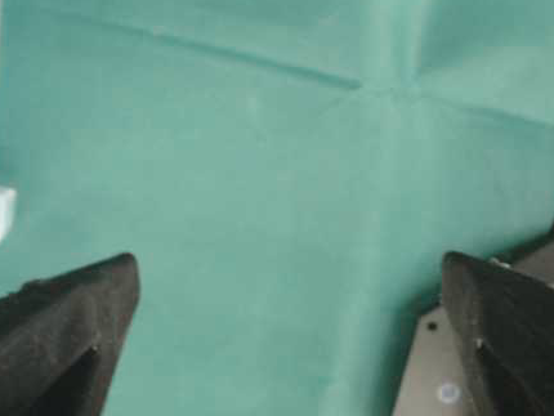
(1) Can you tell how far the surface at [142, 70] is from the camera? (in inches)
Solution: Depth: 15.1 inches.
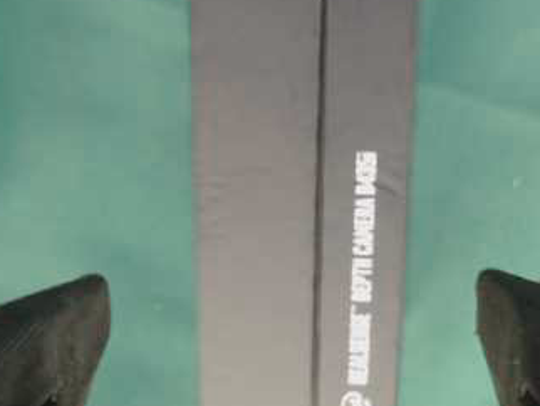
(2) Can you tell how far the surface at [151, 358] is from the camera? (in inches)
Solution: Depth: 15.1 inches.
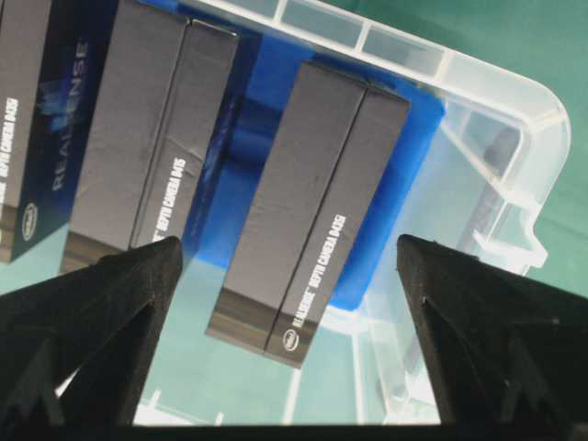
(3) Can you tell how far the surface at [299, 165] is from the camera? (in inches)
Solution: Depth: 11.1 inches.
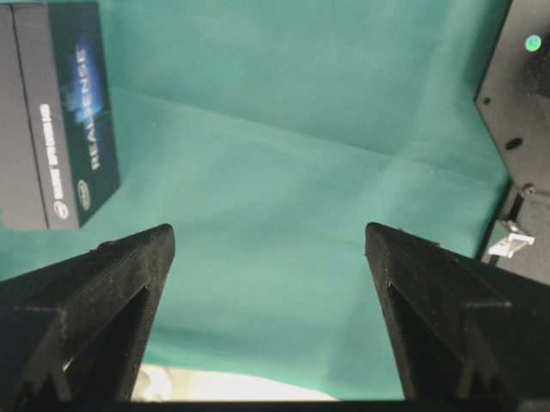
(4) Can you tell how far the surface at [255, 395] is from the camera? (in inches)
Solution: Depth: 20.3 inches.
